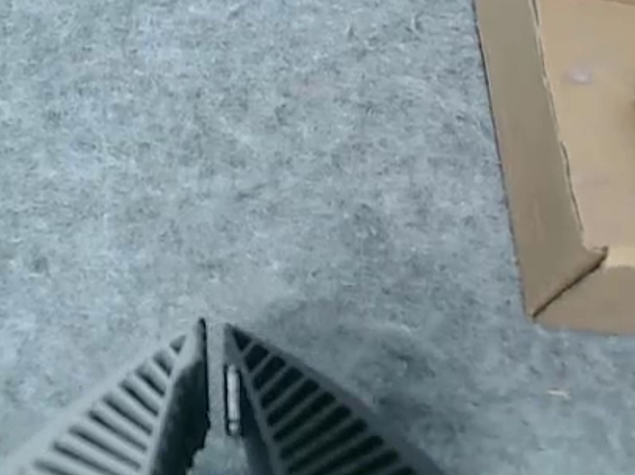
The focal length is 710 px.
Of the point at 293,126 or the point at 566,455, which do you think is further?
the point at 293,126

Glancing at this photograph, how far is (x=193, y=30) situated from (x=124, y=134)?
0.052 m

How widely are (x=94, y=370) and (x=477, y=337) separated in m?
0.103

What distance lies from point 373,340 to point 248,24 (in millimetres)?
126

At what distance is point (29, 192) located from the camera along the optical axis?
0.658 ft

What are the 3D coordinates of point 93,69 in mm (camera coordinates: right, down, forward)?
(-74, -55, 230)

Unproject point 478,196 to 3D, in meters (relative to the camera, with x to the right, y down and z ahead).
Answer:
(0.051, -0.013, 0.225)

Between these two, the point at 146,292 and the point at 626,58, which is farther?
the point at 626,58

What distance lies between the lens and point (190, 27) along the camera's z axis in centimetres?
24.6

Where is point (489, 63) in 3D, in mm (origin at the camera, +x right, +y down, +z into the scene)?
(60, -61, 250)

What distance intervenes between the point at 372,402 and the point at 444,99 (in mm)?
114

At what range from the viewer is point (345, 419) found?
10.2 centimetres

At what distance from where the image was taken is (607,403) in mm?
193

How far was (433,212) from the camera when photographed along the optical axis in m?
0.219

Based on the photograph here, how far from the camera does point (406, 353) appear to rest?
192 mm

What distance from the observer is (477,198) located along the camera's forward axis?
224 millimetres

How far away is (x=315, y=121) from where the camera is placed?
232 millimetres

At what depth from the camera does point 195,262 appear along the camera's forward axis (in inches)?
7.74

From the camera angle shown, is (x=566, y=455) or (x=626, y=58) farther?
(x=626, y=58)

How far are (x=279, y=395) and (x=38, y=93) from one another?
155 mm

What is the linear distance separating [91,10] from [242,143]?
7.7 cm
